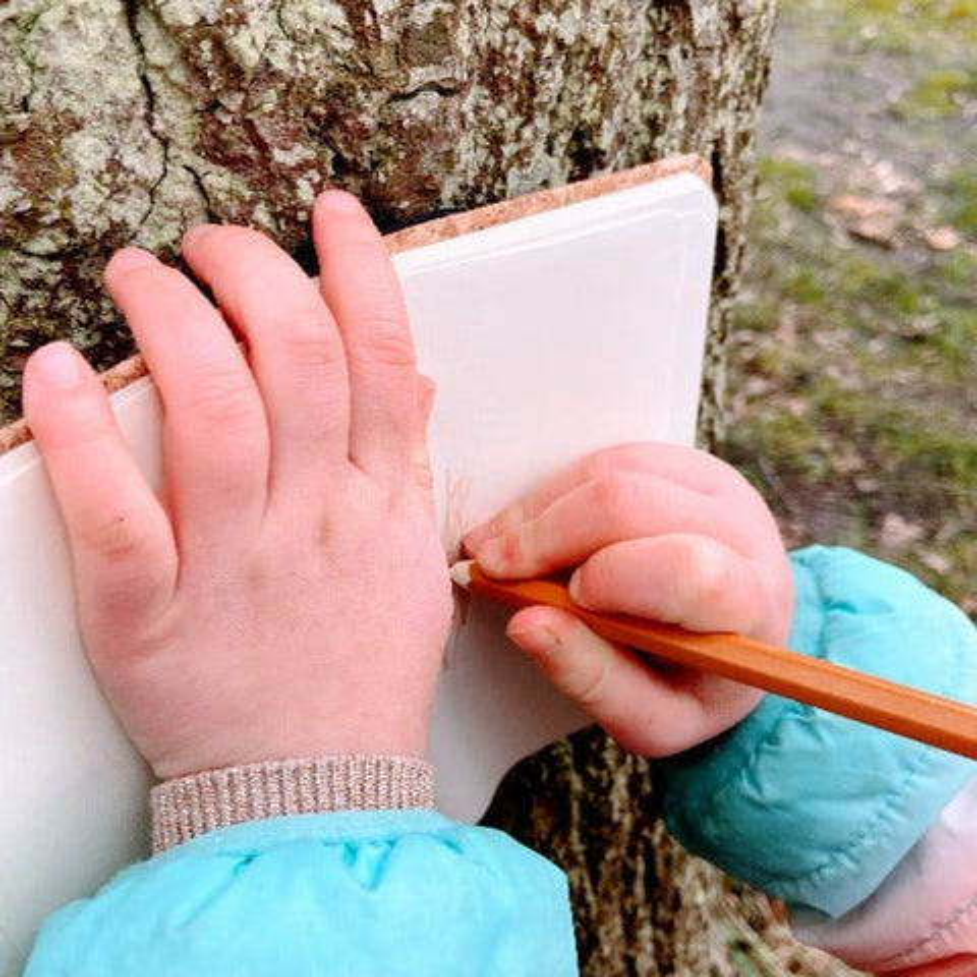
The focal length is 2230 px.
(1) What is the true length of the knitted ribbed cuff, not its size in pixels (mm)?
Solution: 58 mm
